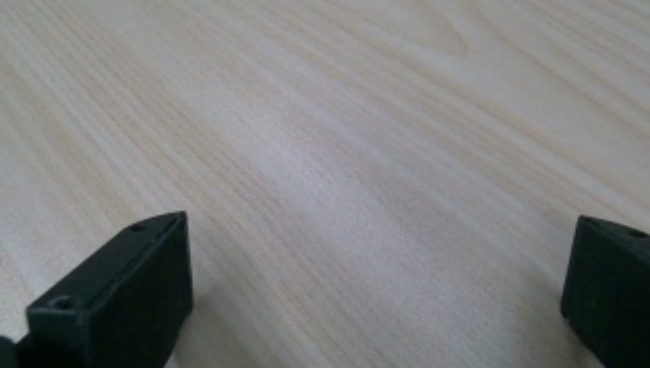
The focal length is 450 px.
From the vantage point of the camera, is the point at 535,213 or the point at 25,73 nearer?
the point at 535,213

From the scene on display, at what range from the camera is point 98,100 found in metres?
0.134

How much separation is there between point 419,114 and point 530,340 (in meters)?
0.066

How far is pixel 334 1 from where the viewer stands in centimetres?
15.5

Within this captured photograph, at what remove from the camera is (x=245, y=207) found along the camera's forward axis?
115 millimetres

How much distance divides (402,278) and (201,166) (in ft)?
0.198

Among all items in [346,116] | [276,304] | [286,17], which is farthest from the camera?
[286,17]

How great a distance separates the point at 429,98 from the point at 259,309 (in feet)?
0.252

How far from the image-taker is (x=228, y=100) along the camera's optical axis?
0.437 ft

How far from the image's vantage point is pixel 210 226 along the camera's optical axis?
4.44 inches

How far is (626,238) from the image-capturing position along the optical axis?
7.4 centimetres

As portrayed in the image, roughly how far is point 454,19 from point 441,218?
0.242ft

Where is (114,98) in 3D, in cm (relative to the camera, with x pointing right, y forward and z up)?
(-6.2, 13.5, 2.5)

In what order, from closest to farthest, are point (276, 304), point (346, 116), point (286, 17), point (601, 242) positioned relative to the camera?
1. point (601, 242)
2. point (276, 304)
3. point (346, 116)
4. point (286, 17)

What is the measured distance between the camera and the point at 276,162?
12.2cm

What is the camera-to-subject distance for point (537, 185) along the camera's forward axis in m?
0.117

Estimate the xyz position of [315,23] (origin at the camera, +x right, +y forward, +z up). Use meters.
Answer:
(-0.003, 0.149, 0.052)

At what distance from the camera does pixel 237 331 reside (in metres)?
0.099

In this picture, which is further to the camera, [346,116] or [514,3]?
[514,3]

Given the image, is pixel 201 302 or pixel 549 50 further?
pixel 549 50

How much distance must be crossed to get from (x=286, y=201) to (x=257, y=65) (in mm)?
49

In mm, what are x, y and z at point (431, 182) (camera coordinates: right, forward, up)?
(28, 118, 0)

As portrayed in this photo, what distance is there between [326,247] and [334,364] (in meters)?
0.028
